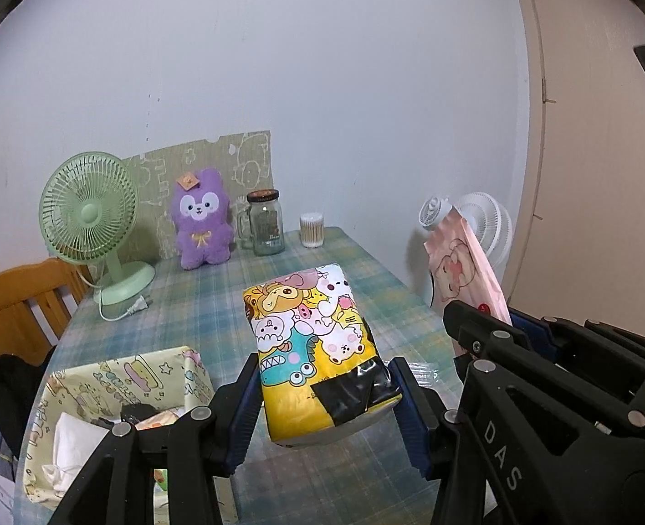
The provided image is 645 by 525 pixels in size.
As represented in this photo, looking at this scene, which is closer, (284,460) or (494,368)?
(494,368)

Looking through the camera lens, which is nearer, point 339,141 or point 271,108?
point 271,108

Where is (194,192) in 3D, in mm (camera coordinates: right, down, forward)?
(-289, -164, 577)

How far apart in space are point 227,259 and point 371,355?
574 millimetres

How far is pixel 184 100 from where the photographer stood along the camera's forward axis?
522mm

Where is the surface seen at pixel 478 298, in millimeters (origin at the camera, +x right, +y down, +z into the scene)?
(74, 16, 118)

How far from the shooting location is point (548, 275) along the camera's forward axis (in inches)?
36.04

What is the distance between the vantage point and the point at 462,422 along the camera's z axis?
0.061m

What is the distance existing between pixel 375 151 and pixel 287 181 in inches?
10.46

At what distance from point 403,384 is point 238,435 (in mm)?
59

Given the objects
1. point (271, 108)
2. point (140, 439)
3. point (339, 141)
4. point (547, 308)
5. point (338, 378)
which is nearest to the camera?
point (140, 439)

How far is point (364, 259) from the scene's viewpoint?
1.965 ft

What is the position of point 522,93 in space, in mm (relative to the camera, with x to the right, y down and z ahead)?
(822, -736, 788)

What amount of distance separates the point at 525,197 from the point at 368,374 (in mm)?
1268

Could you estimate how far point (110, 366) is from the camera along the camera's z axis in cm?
21.1

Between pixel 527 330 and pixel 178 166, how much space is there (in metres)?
0.707

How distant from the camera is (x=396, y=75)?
661 millimetres

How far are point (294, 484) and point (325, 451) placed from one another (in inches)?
1.89

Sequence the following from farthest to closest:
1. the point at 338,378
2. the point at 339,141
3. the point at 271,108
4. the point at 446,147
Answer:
the point at 446,147
the point at 339,141
the point at 271,108
the point at 338,378

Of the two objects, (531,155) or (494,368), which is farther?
(531,155)

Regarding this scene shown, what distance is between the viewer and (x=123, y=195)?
1.390 feet

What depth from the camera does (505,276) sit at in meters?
1.155

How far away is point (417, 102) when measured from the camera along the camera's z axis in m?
0.718
